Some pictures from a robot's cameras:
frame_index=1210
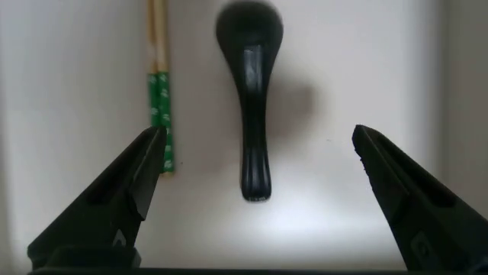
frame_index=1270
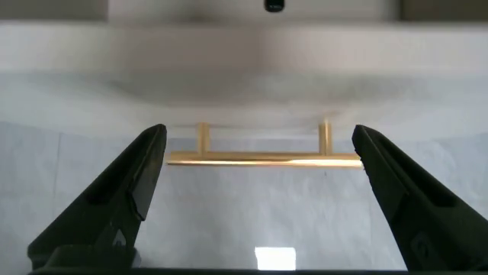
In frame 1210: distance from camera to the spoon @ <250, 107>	18.5 cm
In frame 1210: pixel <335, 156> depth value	19.6 cm
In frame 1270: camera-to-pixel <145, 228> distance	63.7 cm
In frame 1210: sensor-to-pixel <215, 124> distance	19.7 cm
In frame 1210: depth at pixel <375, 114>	19.5 cm
